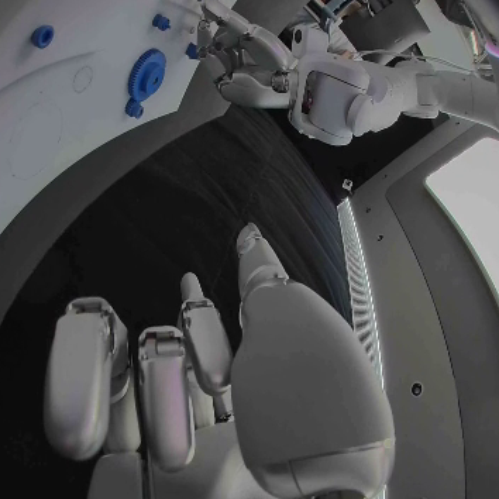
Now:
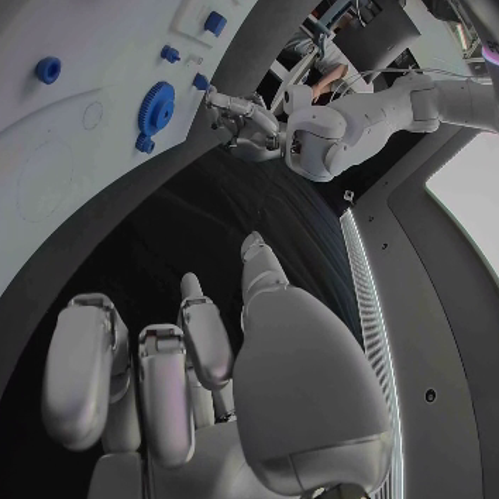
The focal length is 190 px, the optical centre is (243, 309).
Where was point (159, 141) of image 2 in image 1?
[149, 107]
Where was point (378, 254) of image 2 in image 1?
[373, 245]
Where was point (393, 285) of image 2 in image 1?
[387, 277]
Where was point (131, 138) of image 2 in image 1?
[121, 103]
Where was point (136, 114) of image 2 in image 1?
[125, 79]
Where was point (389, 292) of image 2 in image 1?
[382, 284]
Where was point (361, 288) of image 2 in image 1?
[354, 277]
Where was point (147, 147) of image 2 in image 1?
[136, 112]
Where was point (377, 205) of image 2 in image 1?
[375, 196]
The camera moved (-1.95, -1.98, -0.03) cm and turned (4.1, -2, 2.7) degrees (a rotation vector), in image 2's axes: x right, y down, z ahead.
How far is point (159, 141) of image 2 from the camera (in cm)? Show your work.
Same point in image 1: (149, 107)
Lens distortion: too large to triangulate
Depth by eye: about 24.2 cm
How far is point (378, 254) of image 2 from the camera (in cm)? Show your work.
Same point in image 1: (373, 245)
Lens distortion: too large to triangulate
Depth by eye: about 187.5 cm
